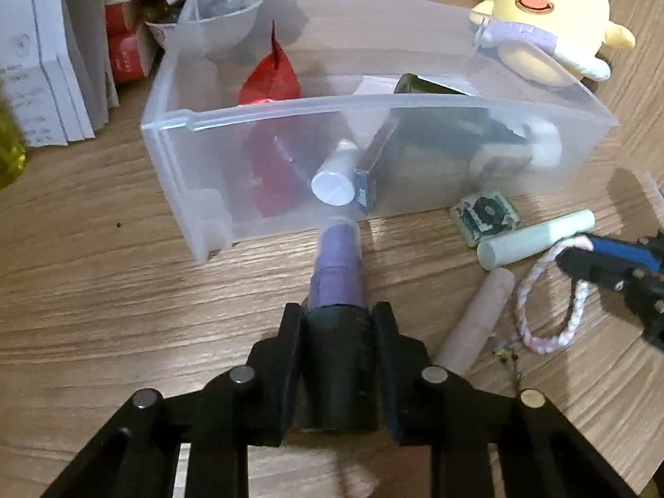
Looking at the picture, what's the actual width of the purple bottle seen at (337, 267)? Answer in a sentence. Side to side, the width of the purple bottle seen at (337, 267) is about 0.9 inches.
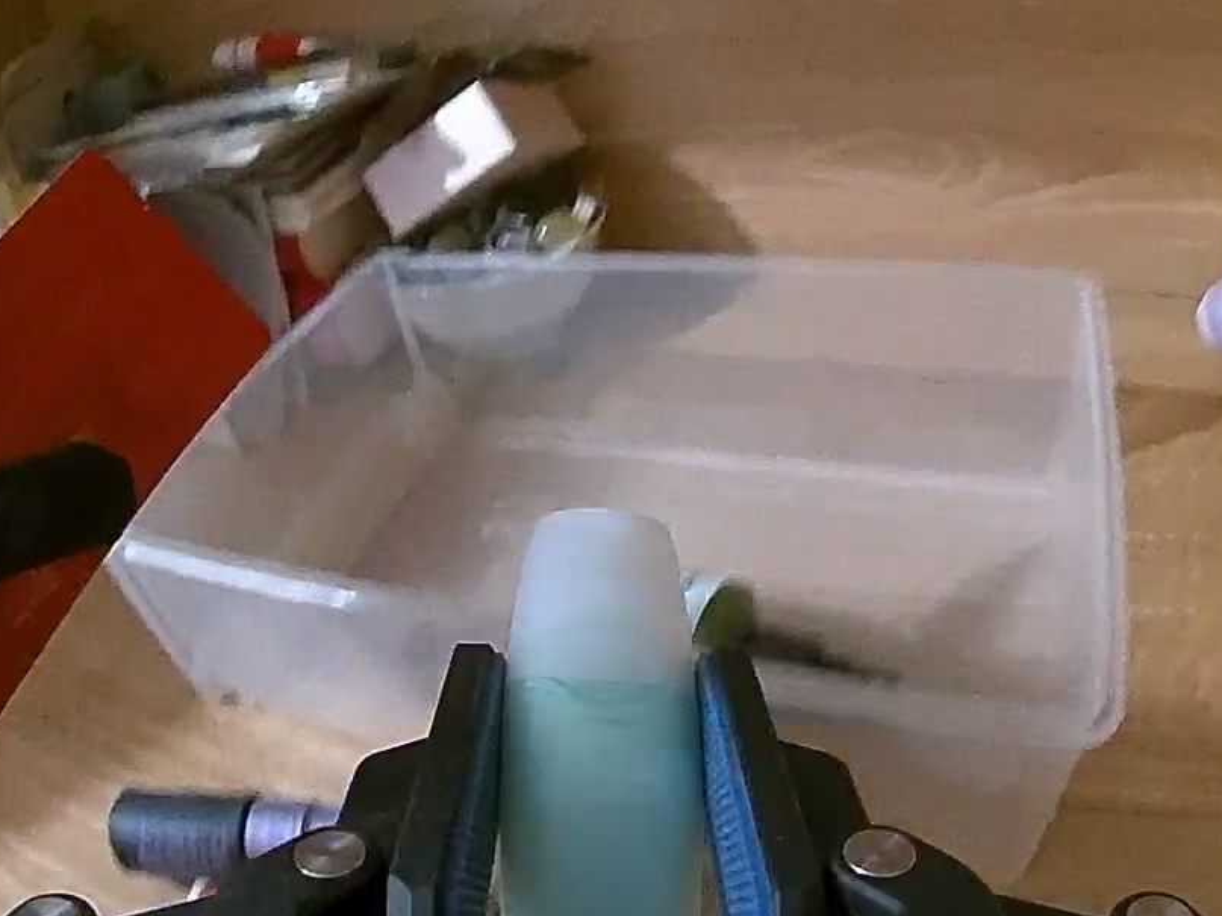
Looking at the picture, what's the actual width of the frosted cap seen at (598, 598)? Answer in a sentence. Side to side, the width of the frosted cap seen at (598, 598) is about 0.9 inches.
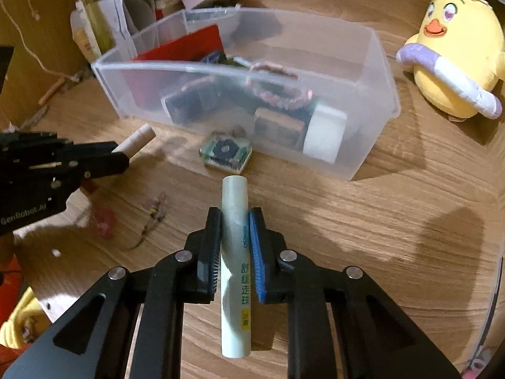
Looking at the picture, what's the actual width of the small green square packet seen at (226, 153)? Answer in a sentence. Side to side, the width of the small green square packet seen at (226, 153) is about 1.6 inches.
